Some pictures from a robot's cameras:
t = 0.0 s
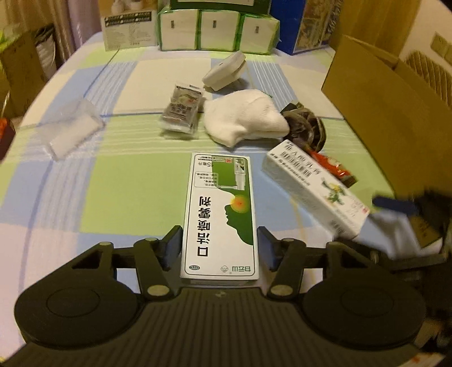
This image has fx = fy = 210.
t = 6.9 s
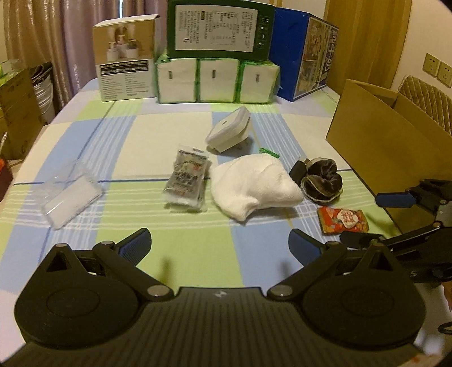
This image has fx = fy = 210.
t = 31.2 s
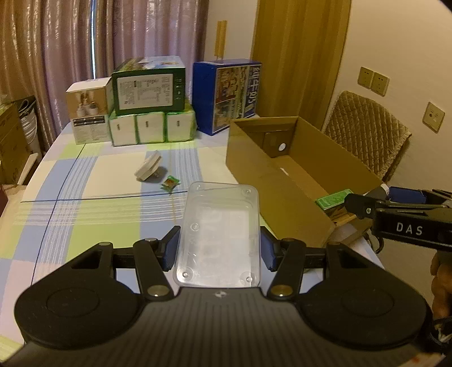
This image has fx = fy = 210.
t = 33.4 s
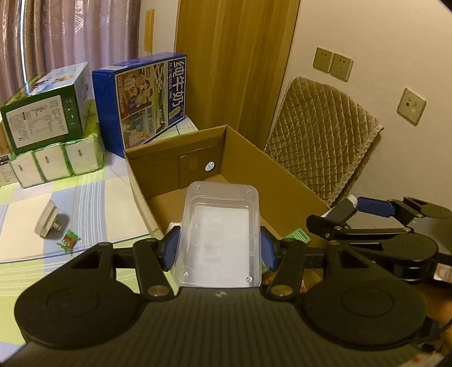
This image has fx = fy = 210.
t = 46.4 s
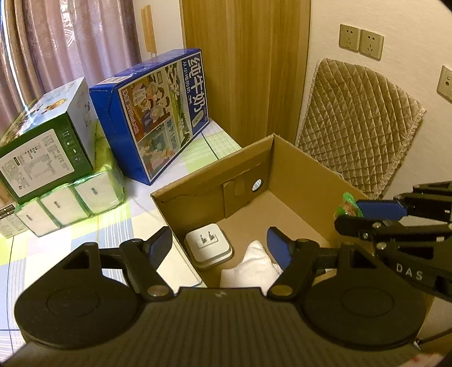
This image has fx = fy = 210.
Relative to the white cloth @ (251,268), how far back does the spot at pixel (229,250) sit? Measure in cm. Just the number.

4.4

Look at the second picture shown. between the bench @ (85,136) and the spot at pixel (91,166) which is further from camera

bench @ (85,136)

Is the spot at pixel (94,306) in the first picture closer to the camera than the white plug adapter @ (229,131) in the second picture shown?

Yes

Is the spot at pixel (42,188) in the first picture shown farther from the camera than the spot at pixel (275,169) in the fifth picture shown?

No

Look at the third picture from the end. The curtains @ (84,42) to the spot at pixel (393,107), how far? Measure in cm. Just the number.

181.8

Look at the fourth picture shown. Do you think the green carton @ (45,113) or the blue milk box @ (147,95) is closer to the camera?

green carton

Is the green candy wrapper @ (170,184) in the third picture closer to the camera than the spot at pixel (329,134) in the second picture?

No

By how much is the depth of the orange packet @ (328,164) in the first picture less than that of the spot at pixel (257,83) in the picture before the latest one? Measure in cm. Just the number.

59.9

